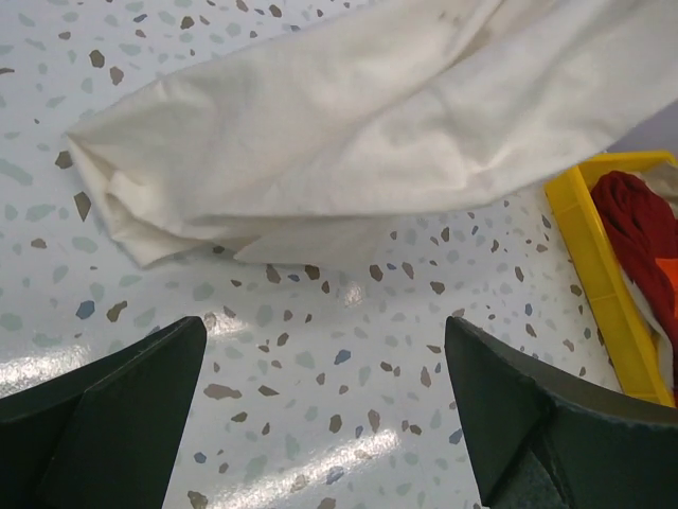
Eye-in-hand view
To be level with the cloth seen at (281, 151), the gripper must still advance 6.5 in.
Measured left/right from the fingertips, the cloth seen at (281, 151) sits 1.4 in left.
